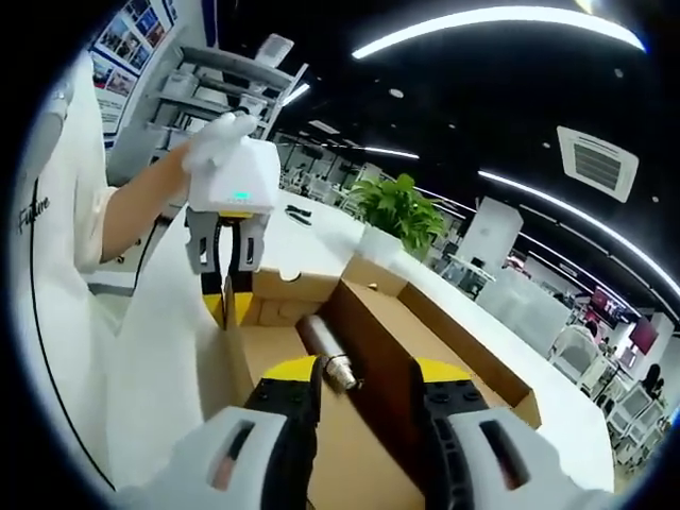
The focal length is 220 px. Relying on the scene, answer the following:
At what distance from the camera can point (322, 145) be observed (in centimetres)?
497.4

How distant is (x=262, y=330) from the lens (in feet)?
0.877

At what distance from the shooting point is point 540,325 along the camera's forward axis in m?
0.749

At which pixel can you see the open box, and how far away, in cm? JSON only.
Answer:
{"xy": [372, 318], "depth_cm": 25.4}

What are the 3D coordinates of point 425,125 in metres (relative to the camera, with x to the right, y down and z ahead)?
(1.153, -2.291, 3.251)

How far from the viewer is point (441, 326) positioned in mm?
342

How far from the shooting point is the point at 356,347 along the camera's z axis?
25.9 cm

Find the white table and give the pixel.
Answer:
(307,240)

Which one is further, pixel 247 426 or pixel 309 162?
pixel 309 162

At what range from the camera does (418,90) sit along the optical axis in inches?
93.10

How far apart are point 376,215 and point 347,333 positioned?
0.518 meters

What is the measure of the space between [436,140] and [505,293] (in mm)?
3600

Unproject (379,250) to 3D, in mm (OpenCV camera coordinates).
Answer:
(74, -29, 779)

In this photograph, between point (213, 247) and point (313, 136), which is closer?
point (213, 247)

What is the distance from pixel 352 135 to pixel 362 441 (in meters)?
5.369

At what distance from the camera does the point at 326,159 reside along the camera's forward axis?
5057 mm

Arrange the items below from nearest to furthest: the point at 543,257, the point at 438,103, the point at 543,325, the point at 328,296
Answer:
the point at 328,296
the point at 543,325
the point at 438,103
the point at 543,257

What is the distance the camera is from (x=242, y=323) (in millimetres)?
254

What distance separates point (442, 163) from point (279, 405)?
5.159 meters
